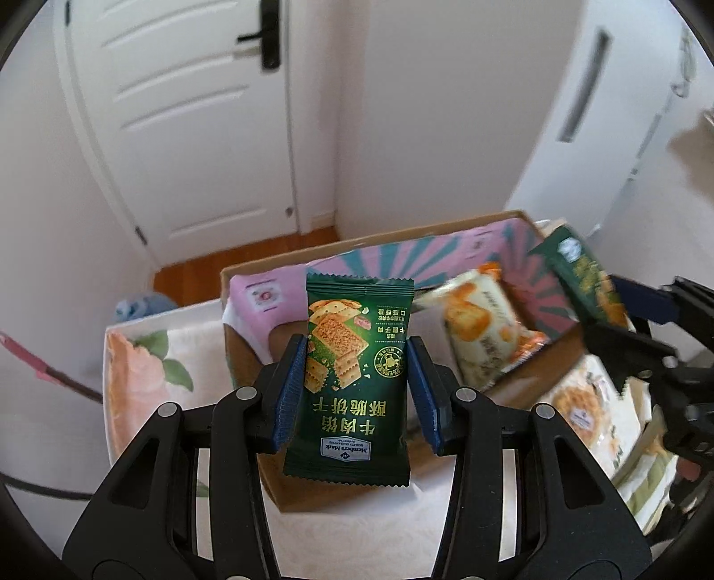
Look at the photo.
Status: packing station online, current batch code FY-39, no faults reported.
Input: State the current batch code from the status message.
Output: Batch code FY-39
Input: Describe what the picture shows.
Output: A black gripper holds a green packet of crackers above an open cardboard box on a floral-covered surface, with another gripper holding a similar packet at the right and a white door behind.
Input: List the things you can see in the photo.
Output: There are green snack packets, other snack packages, a cardboard box, a floral cloth, black grippers and a white door.
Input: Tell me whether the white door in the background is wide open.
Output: No, the white door is closed.
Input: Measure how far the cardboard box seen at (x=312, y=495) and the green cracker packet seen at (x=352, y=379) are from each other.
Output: 85 mm
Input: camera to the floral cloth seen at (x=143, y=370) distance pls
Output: It's 224 mm away.
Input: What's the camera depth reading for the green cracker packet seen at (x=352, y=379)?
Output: I'd say 104 mm.
